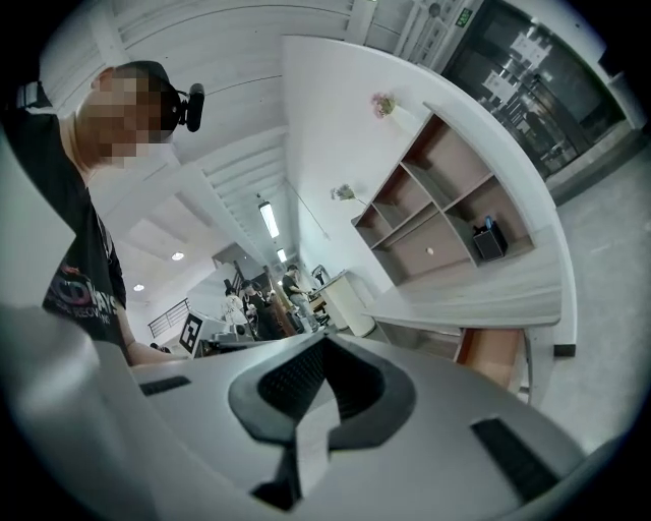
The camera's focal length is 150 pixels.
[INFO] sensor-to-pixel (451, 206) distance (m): 0.321
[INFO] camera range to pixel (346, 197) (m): 0.748
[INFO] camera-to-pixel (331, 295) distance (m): 1.222
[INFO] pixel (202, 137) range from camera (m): 0.748
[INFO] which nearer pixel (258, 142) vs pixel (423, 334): pixel (423, 334)
